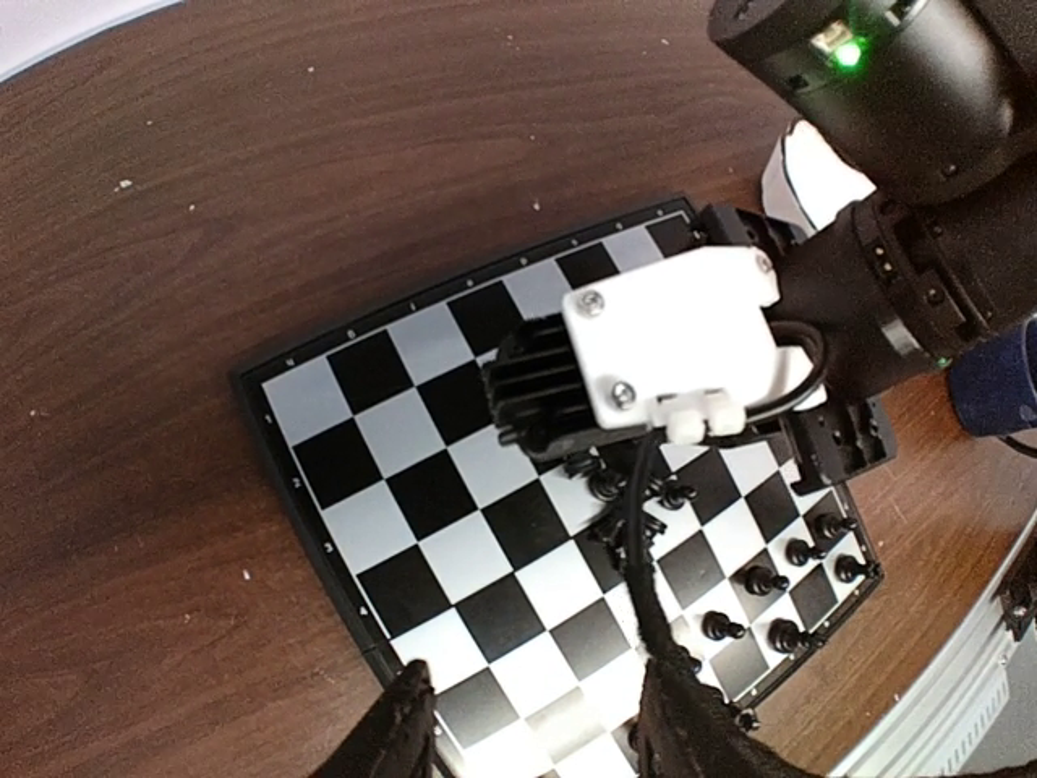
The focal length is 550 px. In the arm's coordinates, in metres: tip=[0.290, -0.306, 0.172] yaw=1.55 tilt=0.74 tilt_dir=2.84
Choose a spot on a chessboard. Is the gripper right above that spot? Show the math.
Chessboard: at (456, 551)
Going straight down, the gripper lands at: (456, 611)
Offset right in the picture: about -0.001 m
Offset up in the picture: about 0.027 m
Picture right, in the arm's axes = (cos(yaw), sin(yaw)) = (cos(1.55), sin(1.55)) = (0.021, 1.000)
Picture up, in the arm's axes = (-sin(yaw), cos(yaw)) = (-1.000, 0.021)
Move = offset right * picture right + offset up * picture up = -0.001 * (0.021, 1.000) + 0.027 * (-1.000, 0.021) = (-0.027, 0.000) m
New position = tip + move = (0.290, -0.306) + (-0.027, 0.000) = (0.263, -0.306) m
Distance to move = sqrt((-0.027)^2 + 0.000^2) = 0.027 m
Lined up (within 0.02 m)? 0.027 >= 0.02, so no
